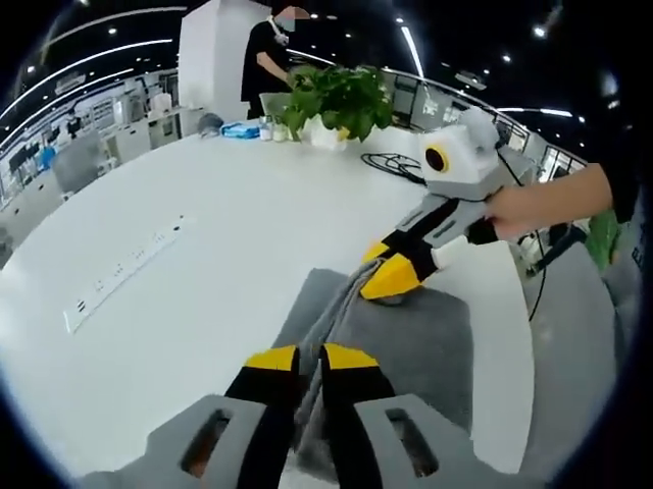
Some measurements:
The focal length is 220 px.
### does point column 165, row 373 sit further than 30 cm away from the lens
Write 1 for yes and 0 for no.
0

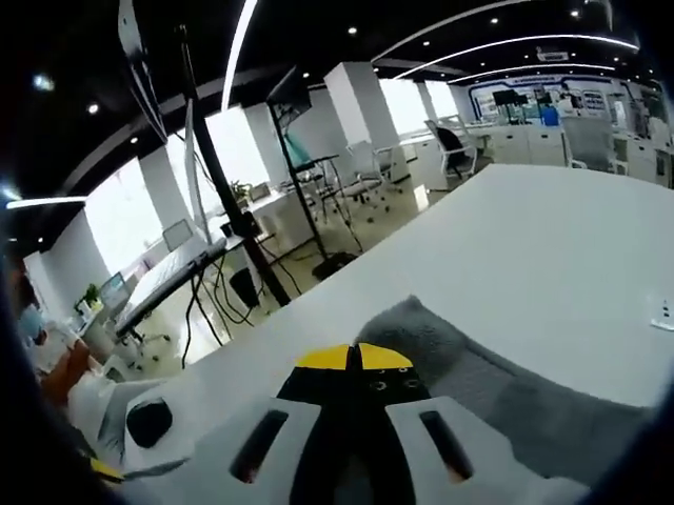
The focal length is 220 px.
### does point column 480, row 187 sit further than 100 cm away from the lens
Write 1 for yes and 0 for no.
0

